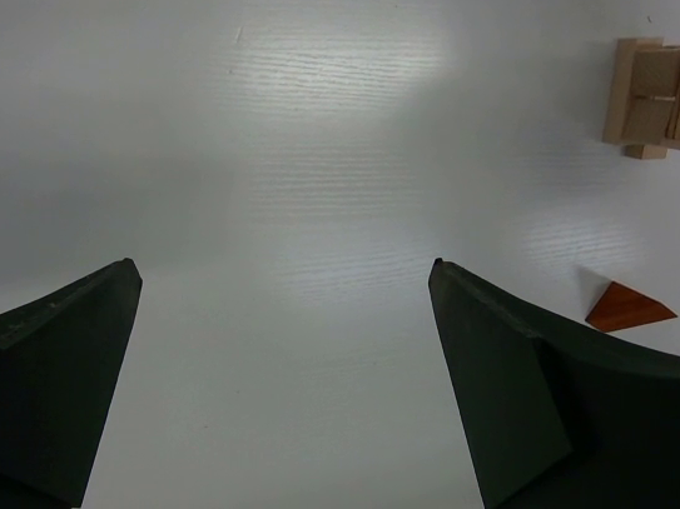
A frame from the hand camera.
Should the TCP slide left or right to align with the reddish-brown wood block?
In the photo, the reddish-brown wood block is found to the right of the gripper.
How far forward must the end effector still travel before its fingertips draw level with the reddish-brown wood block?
The forward offset of the reddish-brown wood block from the gripper's fingertips along the approach axis is 10.9 cm.
